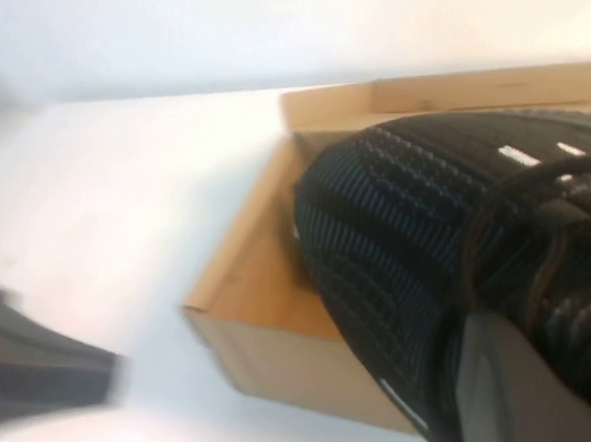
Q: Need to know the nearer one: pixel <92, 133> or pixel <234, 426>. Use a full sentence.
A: Comparing how far pixel <92, 133> and pixel <234, 426> are from the camera, the nearer is pixel <234, 426>.
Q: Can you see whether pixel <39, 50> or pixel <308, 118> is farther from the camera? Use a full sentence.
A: Measured from the camera, the farther of pixel <39, 50> and pixel <308, 118> is pixel <39, 50>.
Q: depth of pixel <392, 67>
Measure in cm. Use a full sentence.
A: The distance between the camera and pixel <392, 67> comes out to 80cm.
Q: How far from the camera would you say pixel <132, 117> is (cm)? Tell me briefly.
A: The z-distance from the camera to pixel <132, 117> is 105cm.
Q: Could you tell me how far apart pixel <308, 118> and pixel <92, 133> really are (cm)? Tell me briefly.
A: The straight-line distance between pixel <308, 118> and pixel <92, 133> is 57cm.
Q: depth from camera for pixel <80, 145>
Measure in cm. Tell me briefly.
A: The scene depth at pixel <80, 145> is 105cm.
